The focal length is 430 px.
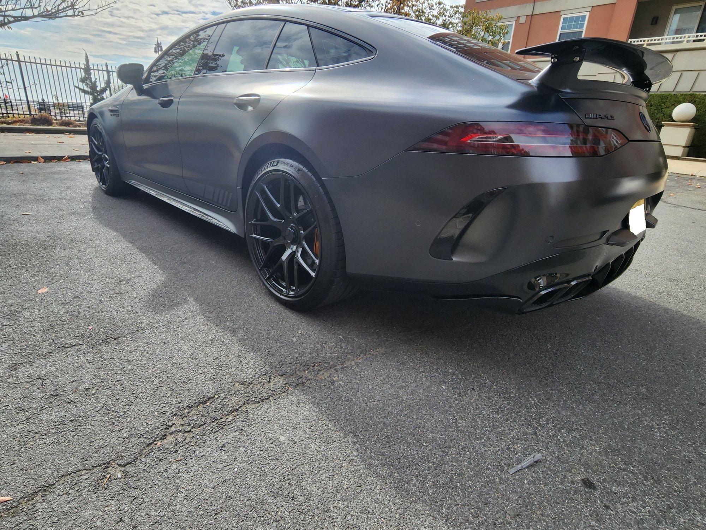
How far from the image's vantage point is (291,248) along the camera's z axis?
2.36 metres

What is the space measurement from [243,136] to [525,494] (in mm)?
2214

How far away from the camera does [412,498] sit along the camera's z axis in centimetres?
132

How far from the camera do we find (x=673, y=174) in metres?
10.0

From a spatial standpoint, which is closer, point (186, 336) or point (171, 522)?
point (171, 522)

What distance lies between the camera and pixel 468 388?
6.03 feet

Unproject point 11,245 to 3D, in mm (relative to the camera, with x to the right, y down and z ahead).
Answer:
(-2493, -145, 3115)

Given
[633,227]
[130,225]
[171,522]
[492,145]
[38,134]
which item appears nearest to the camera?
[171,522]

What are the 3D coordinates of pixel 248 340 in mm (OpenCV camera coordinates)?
(-515, 369, 2102)

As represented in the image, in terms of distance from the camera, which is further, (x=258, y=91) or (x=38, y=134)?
(x=38, y=134)

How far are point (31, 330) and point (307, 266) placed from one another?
1.37 m

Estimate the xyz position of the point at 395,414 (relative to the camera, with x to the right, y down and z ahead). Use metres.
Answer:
(0.17, 0.58, 1.66)

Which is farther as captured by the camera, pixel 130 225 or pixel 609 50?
pixel 130 225

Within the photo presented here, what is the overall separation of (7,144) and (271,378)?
923cm

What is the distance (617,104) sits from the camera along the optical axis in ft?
5.57

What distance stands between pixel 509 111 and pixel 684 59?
18.2 meters

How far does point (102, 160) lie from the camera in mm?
4598

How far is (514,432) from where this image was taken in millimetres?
1604

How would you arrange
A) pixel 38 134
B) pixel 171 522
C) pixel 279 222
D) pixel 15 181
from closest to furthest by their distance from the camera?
1. pixel 171 522
2. pixel 279 222
3. pixel 15 181
4. pixel 38 134

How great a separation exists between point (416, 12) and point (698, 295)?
13926mm

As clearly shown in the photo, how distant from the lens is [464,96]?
1658mm

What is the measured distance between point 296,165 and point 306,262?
51 cm

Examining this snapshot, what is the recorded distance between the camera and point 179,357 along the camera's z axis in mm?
1938
